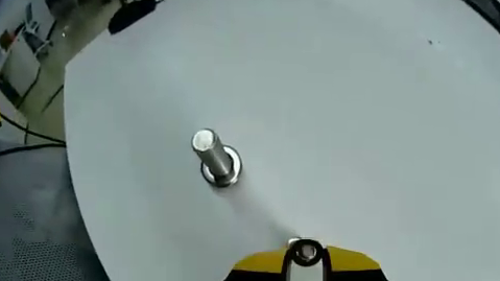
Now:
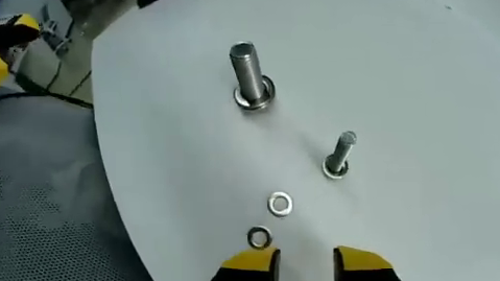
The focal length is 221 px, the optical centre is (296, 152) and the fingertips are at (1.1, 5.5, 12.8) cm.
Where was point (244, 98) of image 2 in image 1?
[212, 174]
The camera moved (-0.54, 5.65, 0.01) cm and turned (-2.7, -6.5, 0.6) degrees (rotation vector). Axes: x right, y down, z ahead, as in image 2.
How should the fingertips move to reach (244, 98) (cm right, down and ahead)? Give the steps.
Same point in image 1: (212, 174)
Lens distortion: small
Corrected for the turn = (212, 174) rotated by (2.7, 6.5, -0.6) degrees = (240, 164)
Disparity in y = 164 − 98 = 66 px
Pixels from centre = 164 − 152 = 12 px
Depth = (focal length × move down − pixels from centre × move ahead) / disparity = (221 × 5.65 − 12 × 0.01) / 66 = (1248.65 − 0.12) / 66 = 1248.53 / 66 = 18.9 cm
Right of the camera ≈ -4.6 cm
Down from the camera ≈ -4.7 cm
From the fingertips = (right, down, depth) − fingertips = (-4.6, -4.7, 18.9) − (1.1, 5.5, 12.8) = (-5.7, -10.2, 6.1) cm
If I closed now, would that point be between the fingertips? no
